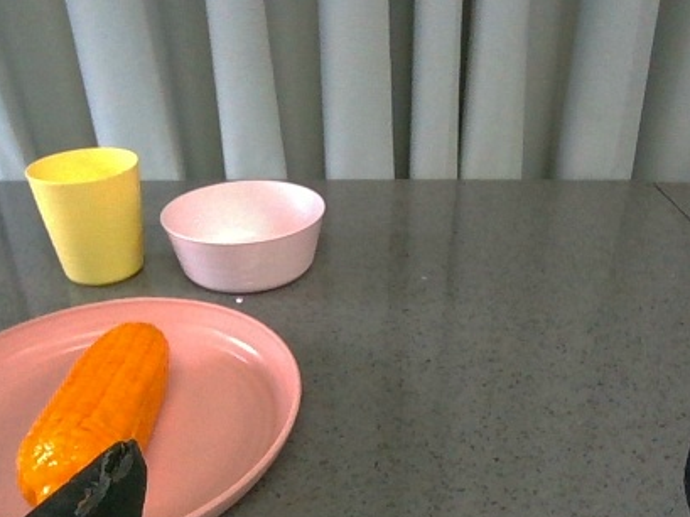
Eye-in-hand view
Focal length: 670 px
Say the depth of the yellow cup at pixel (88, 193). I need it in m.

~0.452m

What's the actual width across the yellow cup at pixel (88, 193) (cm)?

~6.7cm

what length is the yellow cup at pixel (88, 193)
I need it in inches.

~4.1in

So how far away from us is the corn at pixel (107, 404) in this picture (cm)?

~29.9cm

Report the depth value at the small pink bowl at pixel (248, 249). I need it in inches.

~17.9in

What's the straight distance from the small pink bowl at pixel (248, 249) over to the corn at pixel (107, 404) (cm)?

~18.0cm

